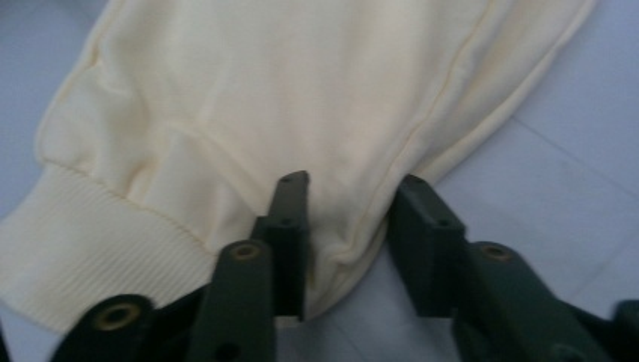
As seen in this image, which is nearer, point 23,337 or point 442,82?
point 442,82

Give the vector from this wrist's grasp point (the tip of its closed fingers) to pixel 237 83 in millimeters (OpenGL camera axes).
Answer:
(-41, 47, -18)

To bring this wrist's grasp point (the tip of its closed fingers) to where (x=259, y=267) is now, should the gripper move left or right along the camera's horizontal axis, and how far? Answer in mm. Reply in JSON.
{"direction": "left", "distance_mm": 21}

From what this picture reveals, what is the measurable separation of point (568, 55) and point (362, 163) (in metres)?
0.092

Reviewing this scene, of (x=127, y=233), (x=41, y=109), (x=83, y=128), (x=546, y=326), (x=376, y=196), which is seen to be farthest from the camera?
(x=41, y=109)

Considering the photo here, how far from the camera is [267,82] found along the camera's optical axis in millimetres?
122

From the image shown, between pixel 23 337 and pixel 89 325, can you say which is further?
pixel 23 337

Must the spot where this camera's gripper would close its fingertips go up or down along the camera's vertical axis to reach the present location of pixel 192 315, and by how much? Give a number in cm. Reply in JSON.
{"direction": "down", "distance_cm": 1.9}

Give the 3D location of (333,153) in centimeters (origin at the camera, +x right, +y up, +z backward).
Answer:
(0.5, 0.9, -9.9)

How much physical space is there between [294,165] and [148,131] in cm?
8.3

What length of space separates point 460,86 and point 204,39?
10.9cm

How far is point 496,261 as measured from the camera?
6.5 centimetres

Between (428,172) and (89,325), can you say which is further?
(428,172)

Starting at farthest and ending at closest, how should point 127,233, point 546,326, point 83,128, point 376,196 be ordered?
point 83,128 → point 127,233 → point 376,196 → point 546,326

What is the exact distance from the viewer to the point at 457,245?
7.1 cm

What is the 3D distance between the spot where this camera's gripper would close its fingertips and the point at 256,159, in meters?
0.035

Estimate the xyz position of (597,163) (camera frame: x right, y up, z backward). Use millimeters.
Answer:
(91, 6, -106)

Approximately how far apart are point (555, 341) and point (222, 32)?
5.75 inches

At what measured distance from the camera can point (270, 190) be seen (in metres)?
0.109

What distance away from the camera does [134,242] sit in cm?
11.5

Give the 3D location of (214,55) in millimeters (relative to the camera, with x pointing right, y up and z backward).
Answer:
(-44, 54, -139)

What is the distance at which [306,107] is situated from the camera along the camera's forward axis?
0.108 metres

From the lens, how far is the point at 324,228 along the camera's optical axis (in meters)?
0.094

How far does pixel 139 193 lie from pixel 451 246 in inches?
4.74

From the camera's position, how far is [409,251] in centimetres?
8.2

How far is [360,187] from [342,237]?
0.015 m

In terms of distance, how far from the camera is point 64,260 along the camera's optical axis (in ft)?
0.390
